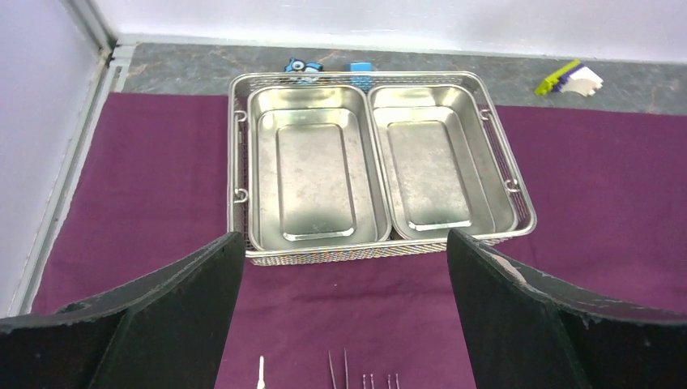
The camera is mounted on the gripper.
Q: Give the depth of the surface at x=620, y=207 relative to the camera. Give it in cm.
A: 50.6 cm
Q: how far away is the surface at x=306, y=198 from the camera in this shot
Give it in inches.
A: 17.8 in
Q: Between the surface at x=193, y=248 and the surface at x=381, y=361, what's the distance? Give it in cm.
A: 25.2 cm
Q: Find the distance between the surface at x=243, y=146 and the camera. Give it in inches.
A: 16.4 in
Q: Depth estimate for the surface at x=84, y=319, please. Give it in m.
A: 0.063 m
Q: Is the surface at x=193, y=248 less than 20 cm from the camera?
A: Nope
